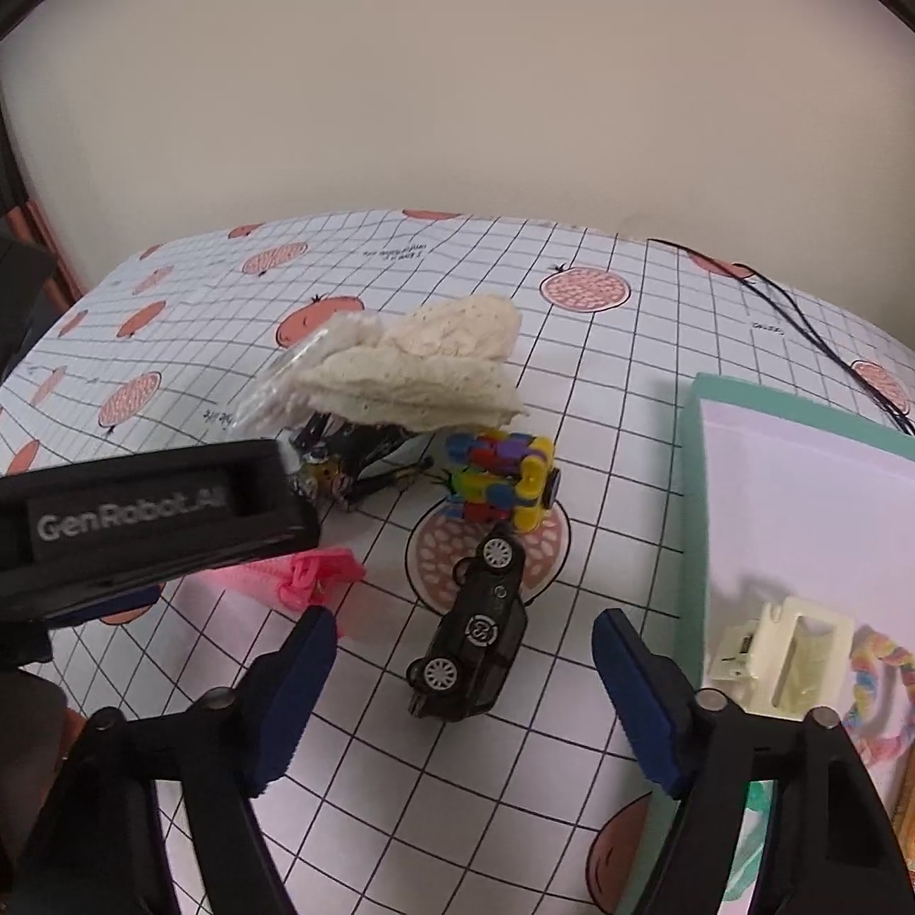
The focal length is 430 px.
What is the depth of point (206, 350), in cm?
32.7
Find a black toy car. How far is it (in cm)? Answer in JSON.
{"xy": [458, 681], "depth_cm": 12.9}
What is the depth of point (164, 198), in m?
0.567
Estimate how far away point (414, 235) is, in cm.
38.4
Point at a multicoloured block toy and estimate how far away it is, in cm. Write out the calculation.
Location: (509, 474)
Edges: (450, 473), (557, 488)
Size in pixels = √((557 - 450)² + (488 - 473)²) = 108 px
True size ≈ 4.5 cm
Distance from the camera = focal length · true size / size in pixels = 430 · 4.5 / 108 = 17.9 cm
